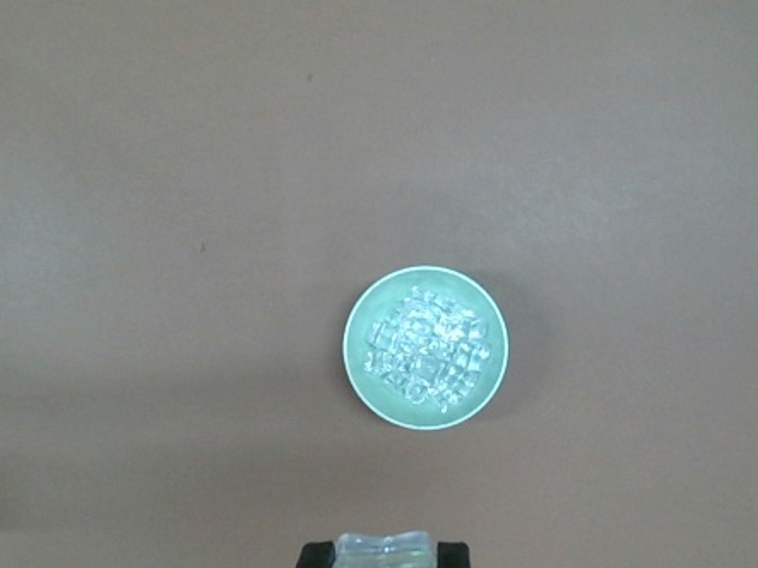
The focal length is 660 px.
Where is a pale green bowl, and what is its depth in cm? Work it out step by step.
Location: (387, 291)
Edges: (343, 347), (507, 347)
Apparent size = 507 - 343 = 164 px
Actual size ≈ 13.5 cm
Distance from the camera = focal length × actual size / apparent size = 660 × 13.5 / 164 = 54.3 cm
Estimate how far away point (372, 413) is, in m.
0.599
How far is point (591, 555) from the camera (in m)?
0.608
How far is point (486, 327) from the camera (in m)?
0.562
